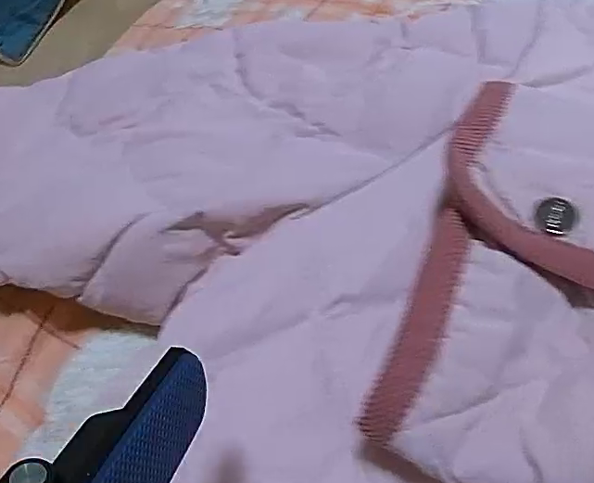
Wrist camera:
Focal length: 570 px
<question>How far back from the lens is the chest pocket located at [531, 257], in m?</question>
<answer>0.158 m</answer>
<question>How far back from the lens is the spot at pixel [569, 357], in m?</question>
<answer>0.144 m</answer>
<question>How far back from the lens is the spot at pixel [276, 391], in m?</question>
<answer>0.176 m</answer>
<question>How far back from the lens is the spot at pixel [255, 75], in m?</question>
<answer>0.272 m</answer>
